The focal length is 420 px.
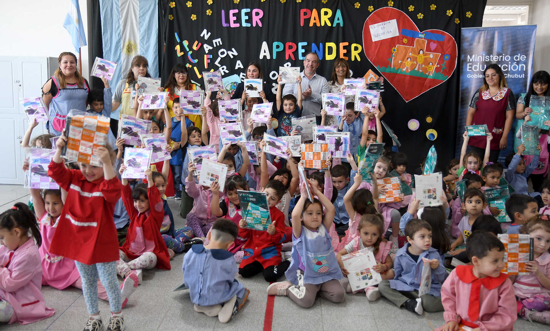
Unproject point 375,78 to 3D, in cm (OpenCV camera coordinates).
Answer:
(130, -112, 539)

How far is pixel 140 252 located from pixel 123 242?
1.64ft

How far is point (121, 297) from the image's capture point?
103 inches

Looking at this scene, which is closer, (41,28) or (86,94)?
(86,94)

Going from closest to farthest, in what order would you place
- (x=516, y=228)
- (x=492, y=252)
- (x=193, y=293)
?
(x=492, y=252) → (x=193, y=293) → (x=516, y=228)

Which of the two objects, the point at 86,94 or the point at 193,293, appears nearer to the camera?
the point at 193,293

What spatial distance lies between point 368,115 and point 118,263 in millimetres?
3253

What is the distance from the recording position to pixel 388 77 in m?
6.52

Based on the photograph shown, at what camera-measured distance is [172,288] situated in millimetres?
3205

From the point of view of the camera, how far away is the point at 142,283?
327cm

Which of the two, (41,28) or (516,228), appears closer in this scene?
(516,228)

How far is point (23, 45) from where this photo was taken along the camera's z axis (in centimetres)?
656

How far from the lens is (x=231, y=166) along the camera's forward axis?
14.4ft

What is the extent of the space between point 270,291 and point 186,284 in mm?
633

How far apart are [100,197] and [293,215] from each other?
1255 mm

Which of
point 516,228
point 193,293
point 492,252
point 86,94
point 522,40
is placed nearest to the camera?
point 492,252

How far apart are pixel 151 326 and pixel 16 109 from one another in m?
5.13

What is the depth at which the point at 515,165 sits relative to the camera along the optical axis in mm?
5027

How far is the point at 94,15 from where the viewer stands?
6.41 metres

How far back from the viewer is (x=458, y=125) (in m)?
6.50

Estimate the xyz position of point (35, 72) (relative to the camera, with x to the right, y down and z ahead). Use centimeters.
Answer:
(-360, -140, 629)

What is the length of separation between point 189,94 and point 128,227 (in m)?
1.91

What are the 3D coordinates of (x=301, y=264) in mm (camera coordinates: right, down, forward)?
(196, 741, 3125)
